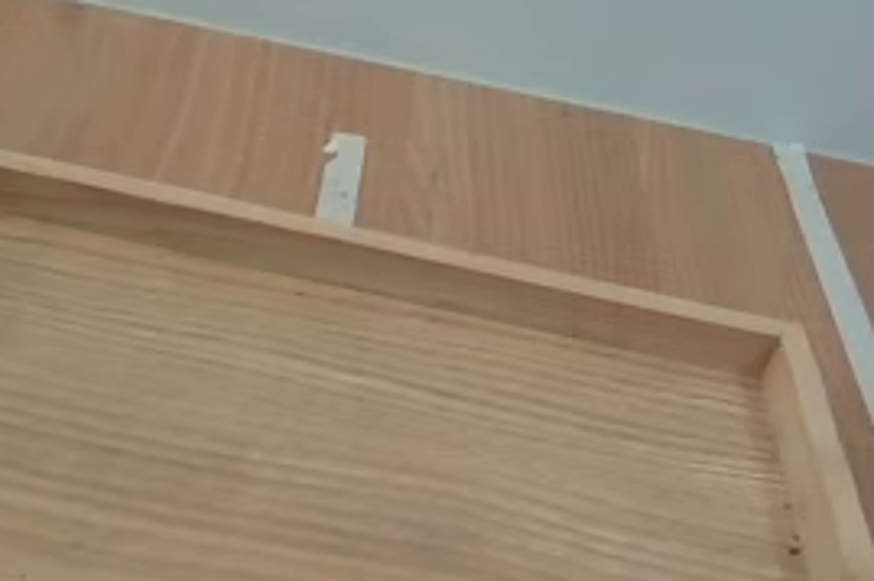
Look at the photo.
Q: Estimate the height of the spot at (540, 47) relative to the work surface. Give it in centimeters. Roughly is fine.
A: It's 2 centimeters up.
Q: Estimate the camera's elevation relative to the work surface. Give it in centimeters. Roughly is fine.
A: It's 21 centimeters up.
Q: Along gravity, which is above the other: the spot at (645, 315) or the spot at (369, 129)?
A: The spot at (645, 315) is higher.
